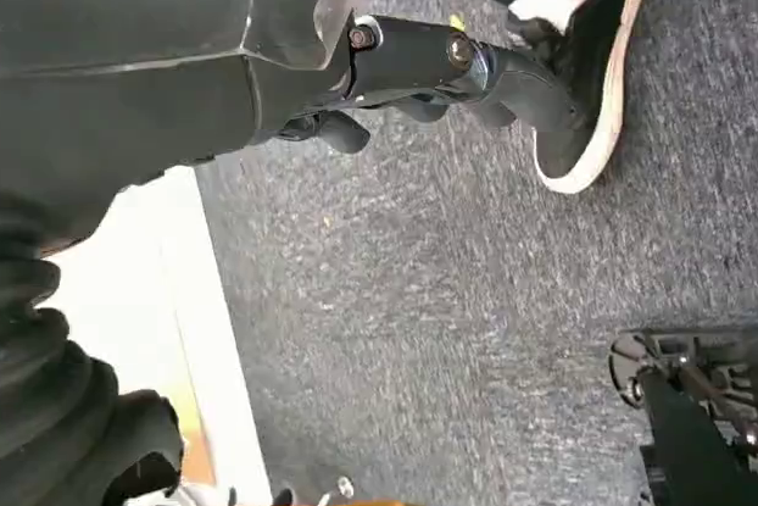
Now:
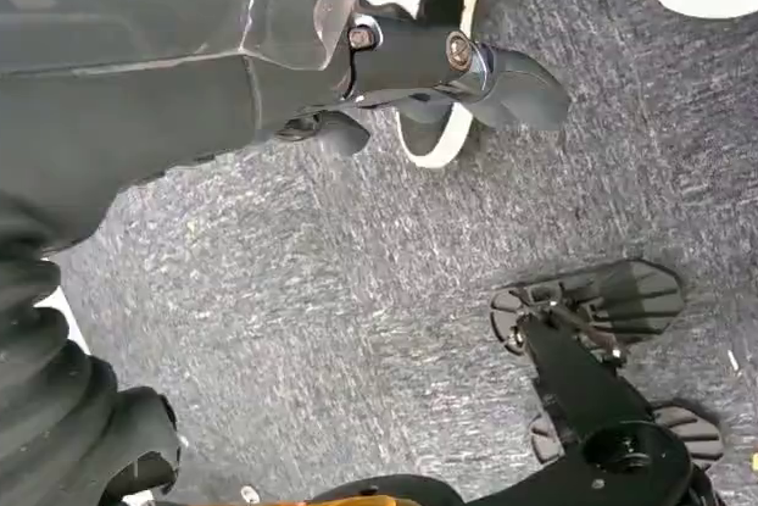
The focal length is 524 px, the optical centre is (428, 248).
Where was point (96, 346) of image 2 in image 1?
[237, 319]
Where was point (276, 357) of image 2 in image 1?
[386, 360]
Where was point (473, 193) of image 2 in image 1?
[607, 224]
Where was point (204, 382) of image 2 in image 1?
[319, 370]
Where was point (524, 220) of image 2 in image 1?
[661, 261]
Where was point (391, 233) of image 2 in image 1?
[514, 255]
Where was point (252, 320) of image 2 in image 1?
[369, 319]
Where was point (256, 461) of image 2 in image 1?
[355, 455]
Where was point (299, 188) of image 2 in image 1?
[428, 197]
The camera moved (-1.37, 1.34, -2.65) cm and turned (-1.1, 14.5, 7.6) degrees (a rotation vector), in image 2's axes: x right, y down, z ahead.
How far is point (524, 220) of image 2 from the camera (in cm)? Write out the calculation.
Same point in image 1: (661, 261)
Lens distortion: small
Without the rotation = (661, 261) rotated by (1.1, -14.5, -7.6) degrees = (515, 230)
Parallax in y = 230 - 220 = 10 px
Pixels from centre = 230 - 248 = -18 px
Depth = (focal length * move down - pixels from centre * move ahead) / parallax = (524 * 1.34 - (-18) * (-2.65)) / 10 = (702.16 - 47.7) / 10 = 654.46 / 10 = 65.4 cm
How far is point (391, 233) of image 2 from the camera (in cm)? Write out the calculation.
Same point in image 1: (514, 255)
Lens distortion: small
Without the rotation = (514, 255) rotated by (1.1, -14.5, -7.6) degrees = (380, 242)
Parallax in x = 380 - 391 = -11 px
Pixels from centre = 380 - 428 = -48 px
Depth = (focal length * move right - pixels from centre * move ahead) / parallax = (524 * (-1.37) - (-48) * (-2.65)) / (-11) = (-717.88 - 127.2) / (-11) = -845.08 / (-11) = 76.8 cm
